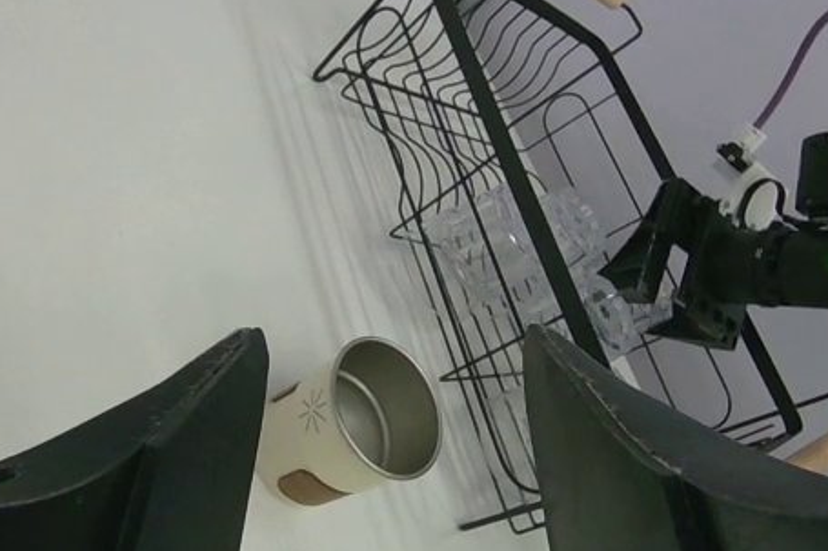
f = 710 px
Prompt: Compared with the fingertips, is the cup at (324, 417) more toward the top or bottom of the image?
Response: bottom

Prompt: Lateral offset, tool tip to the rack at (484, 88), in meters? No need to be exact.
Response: 0.06 m to the right

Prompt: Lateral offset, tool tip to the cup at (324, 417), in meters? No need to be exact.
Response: 0.03 m to the left

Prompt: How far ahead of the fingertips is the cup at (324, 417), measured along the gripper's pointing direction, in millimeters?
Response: 82 mm

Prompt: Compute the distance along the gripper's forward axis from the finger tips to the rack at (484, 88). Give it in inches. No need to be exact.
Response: 12 in

